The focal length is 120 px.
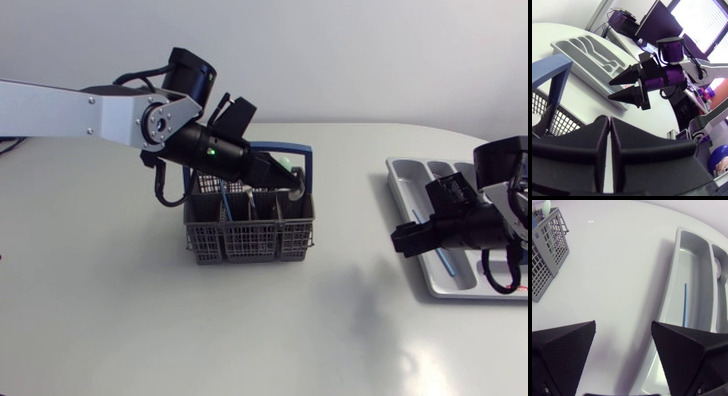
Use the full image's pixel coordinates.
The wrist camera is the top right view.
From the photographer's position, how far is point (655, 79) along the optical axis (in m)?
0.29

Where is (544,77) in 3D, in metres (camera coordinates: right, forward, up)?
(-0.061, 0.072, 0.014)

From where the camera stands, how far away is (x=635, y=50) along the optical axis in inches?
42.37

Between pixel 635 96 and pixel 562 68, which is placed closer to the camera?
pixel 562 68

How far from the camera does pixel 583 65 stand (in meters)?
0.44

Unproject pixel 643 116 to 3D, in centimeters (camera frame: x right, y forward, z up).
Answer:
(5.8, 49.8, -7.6)

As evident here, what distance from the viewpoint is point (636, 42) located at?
4.297ft

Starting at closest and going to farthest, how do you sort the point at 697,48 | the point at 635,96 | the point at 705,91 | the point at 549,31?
the point at 635,96 < the point at 549,31 < the point at 697,48 < the point at 705,91

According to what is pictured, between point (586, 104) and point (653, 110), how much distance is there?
1.084 feet

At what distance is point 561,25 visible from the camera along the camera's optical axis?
0.57 m

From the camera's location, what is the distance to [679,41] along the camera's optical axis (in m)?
0.25

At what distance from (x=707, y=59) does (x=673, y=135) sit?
1626mm

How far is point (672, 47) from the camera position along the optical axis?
250 millimetres

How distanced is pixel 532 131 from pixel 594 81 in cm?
27.3

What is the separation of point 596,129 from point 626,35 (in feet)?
4.54

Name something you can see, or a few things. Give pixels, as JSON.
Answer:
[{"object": "organizer", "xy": [587, 49]}]

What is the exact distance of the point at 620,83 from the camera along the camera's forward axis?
0.36 metres

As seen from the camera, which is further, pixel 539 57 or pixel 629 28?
pixel 629 28
